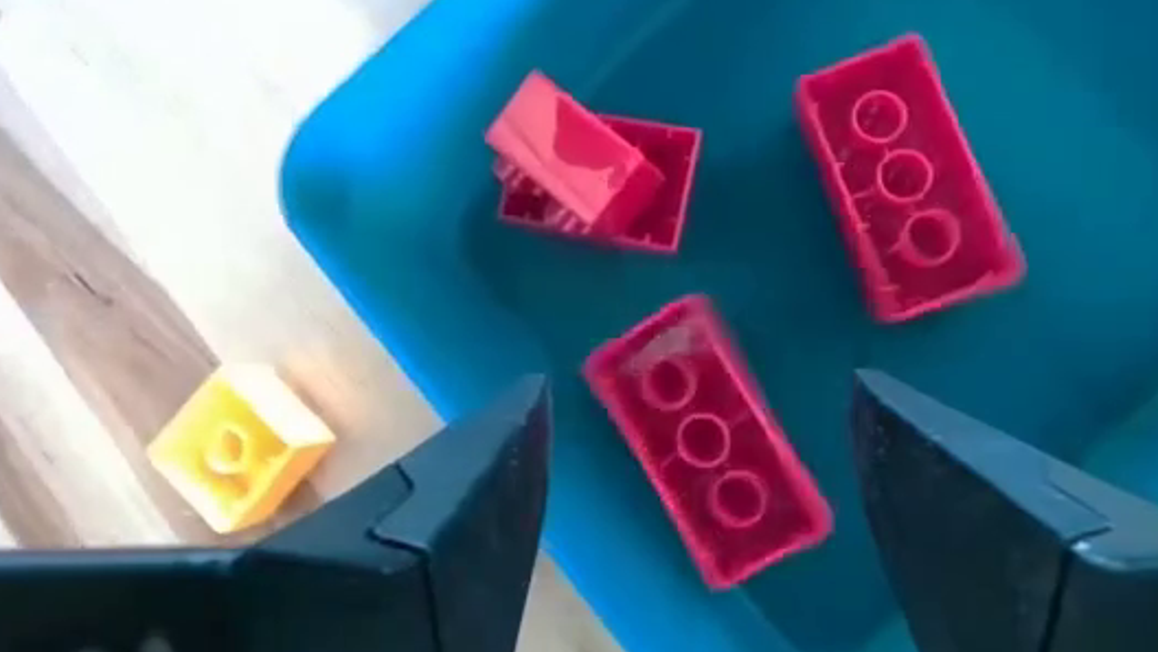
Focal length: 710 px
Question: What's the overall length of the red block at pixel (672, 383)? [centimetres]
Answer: around 6.7 cm

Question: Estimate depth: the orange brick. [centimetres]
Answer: around 19.4 cm

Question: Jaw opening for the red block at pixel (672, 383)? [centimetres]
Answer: around 3.5 cm

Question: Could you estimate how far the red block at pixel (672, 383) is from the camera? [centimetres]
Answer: around 18.3 cm

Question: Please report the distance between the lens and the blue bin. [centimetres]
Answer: around 19.6 cm

